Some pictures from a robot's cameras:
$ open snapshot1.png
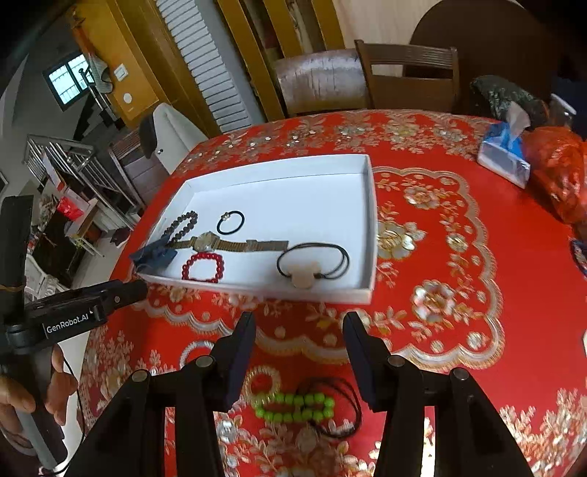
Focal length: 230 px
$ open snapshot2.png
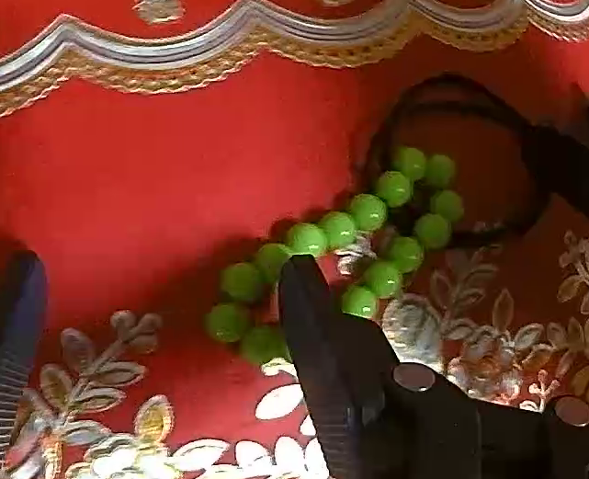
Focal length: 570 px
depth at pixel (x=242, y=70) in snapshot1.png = 818 mm
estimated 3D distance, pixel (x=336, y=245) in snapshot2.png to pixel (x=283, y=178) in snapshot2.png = 21 mm
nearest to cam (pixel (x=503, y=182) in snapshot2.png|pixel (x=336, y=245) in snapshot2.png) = Pixel (x=336, y=245) in snapshot2.png
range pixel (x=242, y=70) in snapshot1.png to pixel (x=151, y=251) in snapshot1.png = 1088 mm
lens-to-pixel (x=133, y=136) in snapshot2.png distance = 131 mm
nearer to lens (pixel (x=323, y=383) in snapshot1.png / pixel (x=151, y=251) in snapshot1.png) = Pixel (x=323, y=383) in snapshot1.png
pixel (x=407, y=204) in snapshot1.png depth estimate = 263 mm
